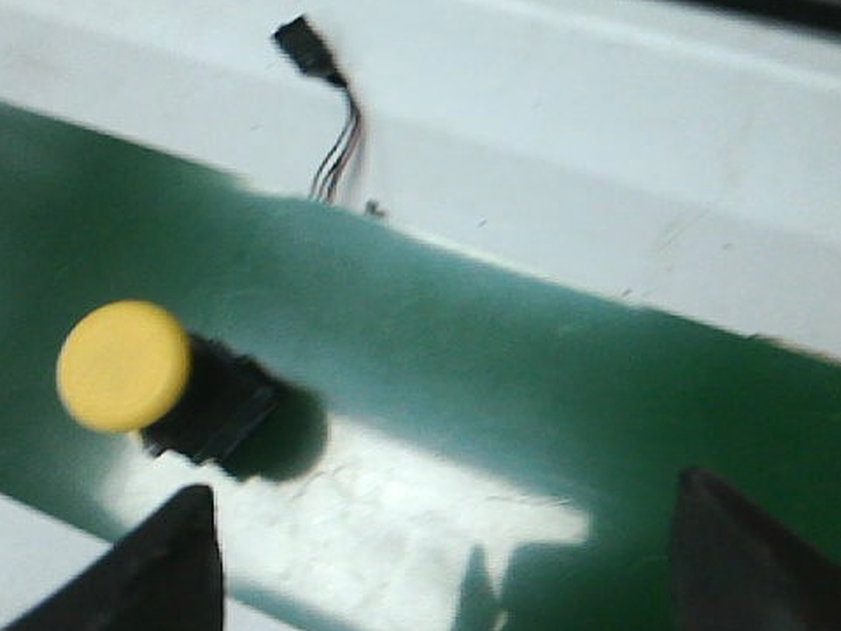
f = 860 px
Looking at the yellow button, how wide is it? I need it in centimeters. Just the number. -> 3.6
